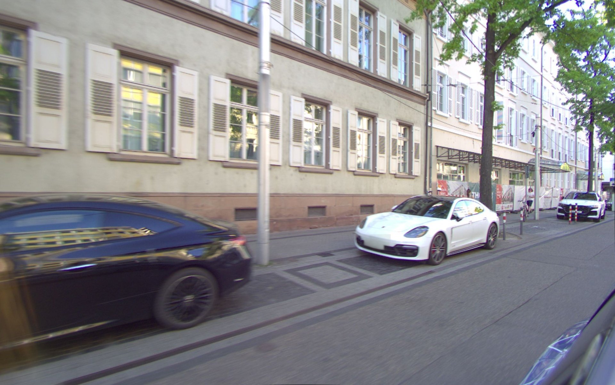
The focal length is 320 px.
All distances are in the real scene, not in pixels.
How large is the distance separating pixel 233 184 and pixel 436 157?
1207 cm

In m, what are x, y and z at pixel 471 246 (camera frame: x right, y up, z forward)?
(4.21, -1.39, 7.98)

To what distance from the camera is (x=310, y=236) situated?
979 centimetres

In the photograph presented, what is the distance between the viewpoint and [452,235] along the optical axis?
23.6 feet

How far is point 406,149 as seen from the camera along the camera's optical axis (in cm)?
1571

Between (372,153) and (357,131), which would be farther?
(372,153)

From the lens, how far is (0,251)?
3037mm

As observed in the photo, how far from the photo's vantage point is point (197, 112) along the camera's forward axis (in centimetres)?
884

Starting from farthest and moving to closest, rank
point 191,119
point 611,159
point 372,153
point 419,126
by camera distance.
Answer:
point 611,159 → point 419,126 → point 372,153 → point 191,119

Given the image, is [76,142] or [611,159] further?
[611,159]

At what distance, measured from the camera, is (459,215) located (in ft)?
24.8

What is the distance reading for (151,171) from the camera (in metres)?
8.08

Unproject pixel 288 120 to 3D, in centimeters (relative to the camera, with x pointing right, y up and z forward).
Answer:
(-50, 225, 1086)

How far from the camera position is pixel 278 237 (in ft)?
30.6

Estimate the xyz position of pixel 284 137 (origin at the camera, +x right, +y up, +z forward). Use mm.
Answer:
(-621, 1673, 10750)

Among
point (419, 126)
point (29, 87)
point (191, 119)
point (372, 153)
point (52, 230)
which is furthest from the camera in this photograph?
point (419, 126)

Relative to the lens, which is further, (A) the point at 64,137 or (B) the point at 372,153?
(B) the point at 372,153

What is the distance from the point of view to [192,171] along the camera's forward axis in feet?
28.8

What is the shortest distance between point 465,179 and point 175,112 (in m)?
17.9

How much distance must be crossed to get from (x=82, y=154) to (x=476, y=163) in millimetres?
20670

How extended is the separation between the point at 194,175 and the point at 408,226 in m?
5.73

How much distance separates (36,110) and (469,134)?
20.6 metres

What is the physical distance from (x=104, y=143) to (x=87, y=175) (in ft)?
2.61
